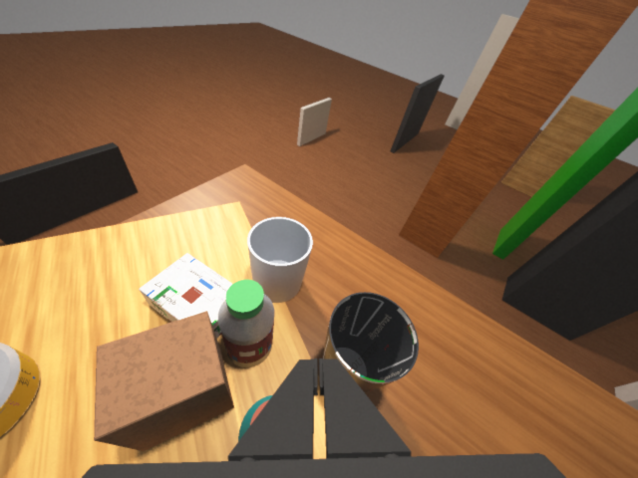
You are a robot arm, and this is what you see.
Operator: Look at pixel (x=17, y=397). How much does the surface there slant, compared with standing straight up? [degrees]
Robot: 0 degrees
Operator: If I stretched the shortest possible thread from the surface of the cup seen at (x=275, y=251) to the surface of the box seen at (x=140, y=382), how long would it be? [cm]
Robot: 7 centimetres
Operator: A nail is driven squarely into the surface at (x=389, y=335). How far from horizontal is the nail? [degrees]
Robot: 6 degrees
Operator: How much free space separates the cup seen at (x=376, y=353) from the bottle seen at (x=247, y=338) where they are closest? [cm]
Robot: 5 centimetres
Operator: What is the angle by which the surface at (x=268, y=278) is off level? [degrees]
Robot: 88 degrees
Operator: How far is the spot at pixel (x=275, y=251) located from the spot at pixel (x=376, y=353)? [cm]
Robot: 17 centimetres
